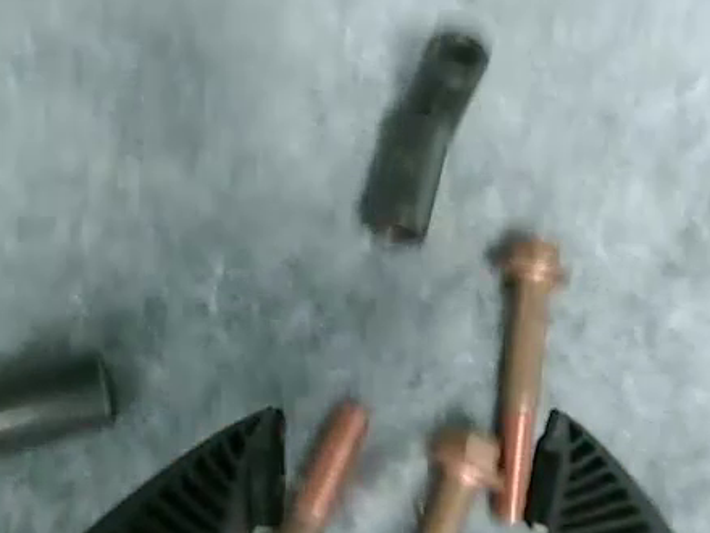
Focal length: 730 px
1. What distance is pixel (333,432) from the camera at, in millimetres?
Estimated at 176 mm.
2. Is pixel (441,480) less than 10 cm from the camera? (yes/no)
no
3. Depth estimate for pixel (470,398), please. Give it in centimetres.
The depth is 19.0 cm.
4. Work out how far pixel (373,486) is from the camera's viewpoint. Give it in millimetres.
Pixel (373,486) sits about 177 mm away.
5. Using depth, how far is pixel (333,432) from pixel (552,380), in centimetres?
Around 6.3 cm, point to point.
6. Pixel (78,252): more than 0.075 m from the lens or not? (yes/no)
yes
